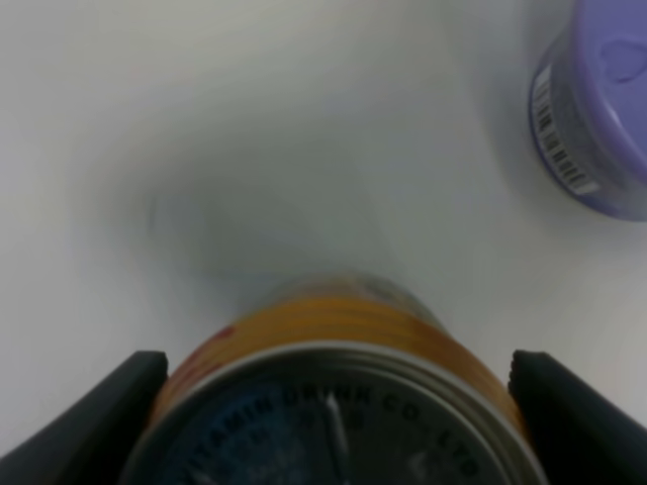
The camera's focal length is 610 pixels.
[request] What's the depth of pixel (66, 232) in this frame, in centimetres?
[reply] 18.2 centimetres.
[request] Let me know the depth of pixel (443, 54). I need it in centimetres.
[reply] 19.1 centimetres.
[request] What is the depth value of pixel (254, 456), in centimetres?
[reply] 7.8 centimetres.
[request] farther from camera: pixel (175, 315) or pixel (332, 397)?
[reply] Pixel (175, 315).
